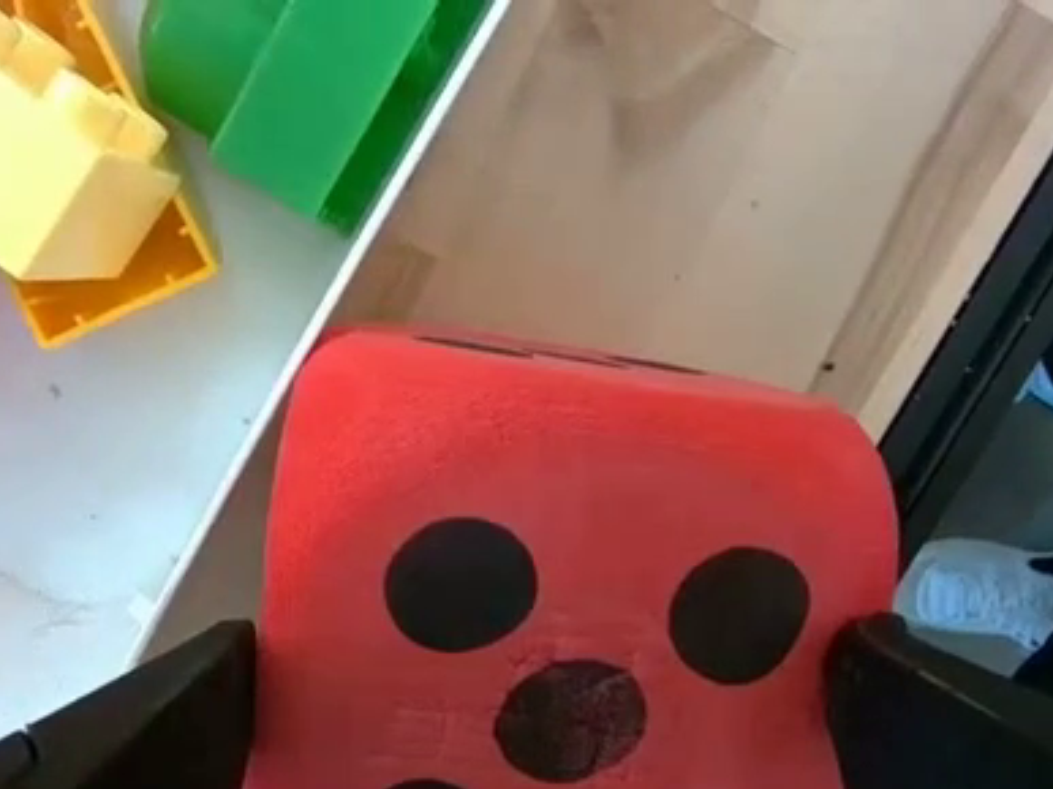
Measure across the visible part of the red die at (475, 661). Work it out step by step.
Real size ≈ 6.6 cm
Opposite edges: (259, 634), (823, 705)
Size in pixels = √((823 - 259)² + (705 - 634)²) = 568 px
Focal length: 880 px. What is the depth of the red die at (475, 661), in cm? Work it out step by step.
Distance = focal length · real size / size in pixels = 880 · 6.6 / 568 = 10.2 cm
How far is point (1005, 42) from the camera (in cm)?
15.6
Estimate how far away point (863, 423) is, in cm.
17.4
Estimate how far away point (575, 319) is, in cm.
16.7
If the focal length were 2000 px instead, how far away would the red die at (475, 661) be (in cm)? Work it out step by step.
Distance = focal length · real size / size in pixels = 2000 · 6.6 / 568 = 23.2 cm
